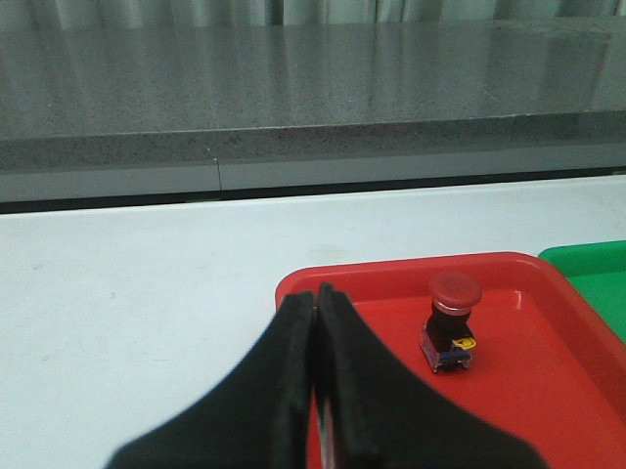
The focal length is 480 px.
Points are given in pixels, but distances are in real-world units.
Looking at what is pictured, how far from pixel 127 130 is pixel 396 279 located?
36.4cm

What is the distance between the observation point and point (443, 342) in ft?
1.217

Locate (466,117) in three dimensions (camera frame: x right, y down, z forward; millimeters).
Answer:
(192, -120, 606)

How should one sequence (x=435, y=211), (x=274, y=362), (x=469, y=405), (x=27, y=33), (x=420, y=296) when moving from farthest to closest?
1. (x=27, y=33)
2. (x=435, y=211)
3. (x=420, y=296)
4. (x=469, y=405)
5. (x=274, y=362)

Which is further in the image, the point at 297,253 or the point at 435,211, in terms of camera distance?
the point at 435,211

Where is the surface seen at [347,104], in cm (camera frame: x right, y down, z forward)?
(4.6, -14.8, 65.3)

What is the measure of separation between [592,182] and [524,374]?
0.387 meters

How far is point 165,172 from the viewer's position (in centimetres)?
60.9

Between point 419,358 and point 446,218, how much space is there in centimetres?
23.2

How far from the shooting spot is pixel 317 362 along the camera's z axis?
10.9cm

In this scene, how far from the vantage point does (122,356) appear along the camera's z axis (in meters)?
0.409

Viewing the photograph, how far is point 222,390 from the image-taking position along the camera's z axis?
7.5cm

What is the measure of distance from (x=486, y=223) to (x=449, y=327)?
0.247 meters

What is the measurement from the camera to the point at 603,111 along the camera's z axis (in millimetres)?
616

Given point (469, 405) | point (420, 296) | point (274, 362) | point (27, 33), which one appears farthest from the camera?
point (27, 33)

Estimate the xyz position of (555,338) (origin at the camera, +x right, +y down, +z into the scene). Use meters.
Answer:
(0.207, 0.108, 0.415)

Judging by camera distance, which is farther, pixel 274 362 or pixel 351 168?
pixel 351 168

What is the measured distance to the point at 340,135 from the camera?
0.598 metres

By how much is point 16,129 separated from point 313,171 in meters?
0.364

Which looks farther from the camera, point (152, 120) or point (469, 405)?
point (152, 120)

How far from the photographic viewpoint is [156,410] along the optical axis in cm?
36.3

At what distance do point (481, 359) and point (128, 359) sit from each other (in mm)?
294

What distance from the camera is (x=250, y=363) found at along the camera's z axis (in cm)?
8.4
